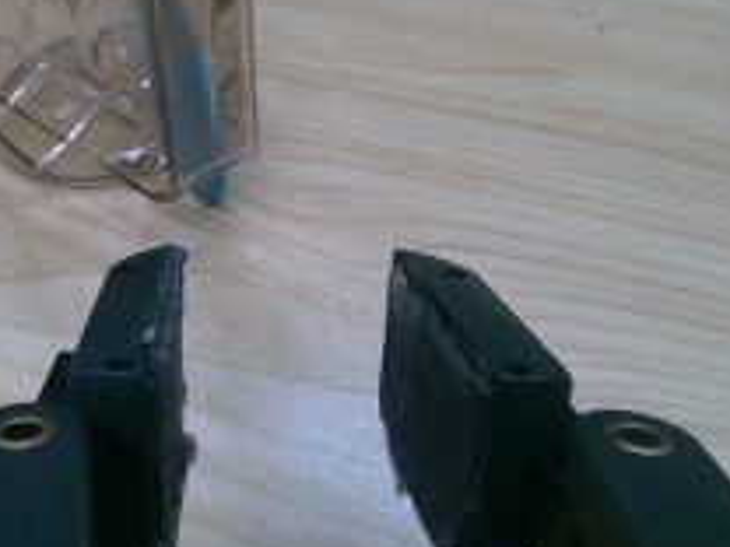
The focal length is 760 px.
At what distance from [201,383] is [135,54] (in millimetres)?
67

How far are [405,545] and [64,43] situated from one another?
0.113m

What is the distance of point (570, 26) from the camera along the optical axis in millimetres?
227

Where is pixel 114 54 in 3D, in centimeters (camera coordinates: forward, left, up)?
(14.0, 4.8, 4.2)

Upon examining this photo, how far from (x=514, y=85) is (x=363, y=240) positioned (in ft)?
0.218

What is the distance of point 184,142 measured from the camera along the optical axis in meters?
0.152

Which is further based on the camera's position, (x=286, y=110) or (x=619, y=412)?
(x=286, y=110)

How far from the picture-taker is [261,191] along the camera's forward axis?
7.30 inches

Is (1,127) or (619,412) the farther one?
(1,127)

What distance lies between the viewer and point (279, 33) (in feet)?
0.737

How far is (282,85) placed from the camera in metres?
0.210

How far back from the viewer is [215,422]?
147mm

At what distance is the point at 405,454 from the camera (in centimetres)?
10.2

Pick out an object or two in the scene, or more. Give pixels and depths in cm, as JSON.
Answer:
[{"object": "cup", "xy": [68, 26], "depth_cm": 13.8}, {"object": "toothbrush handle", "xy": [173, 61], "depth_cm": 13.7}]

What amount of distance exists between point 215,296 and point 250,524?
5.2cm

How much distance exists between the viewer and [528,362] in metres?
0.081

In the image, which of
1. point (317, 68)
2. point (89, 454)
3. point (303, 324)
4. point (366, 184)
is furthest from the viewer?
point (317, 68)

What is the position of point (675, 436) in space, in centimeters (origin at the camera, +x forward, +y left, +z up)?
(7.8, -2.9, -1.6)
